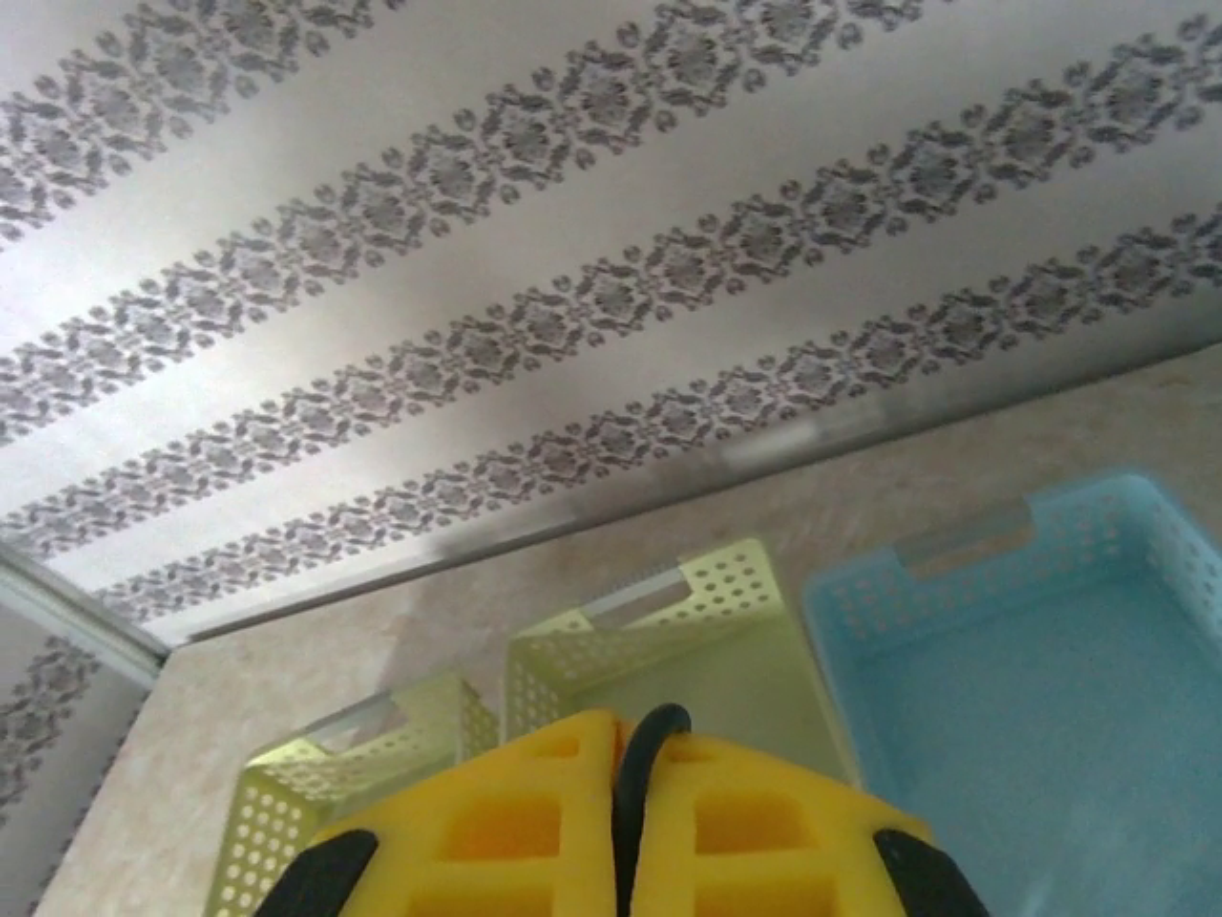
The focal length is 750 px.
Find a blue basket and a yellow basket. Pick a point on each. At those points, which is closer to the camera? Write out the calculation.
Blue basket: at (1020, 660), depth ≈ 45.9 cm
Yellow basket: at (392, 740), depth ≈ 59.0 cm
Comparison: 45.9 < 59.0
Closer: blue basket
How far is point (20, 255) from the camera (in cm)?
57.6
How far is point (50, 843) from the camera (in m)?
0.797
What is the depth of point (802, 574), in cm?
57.9
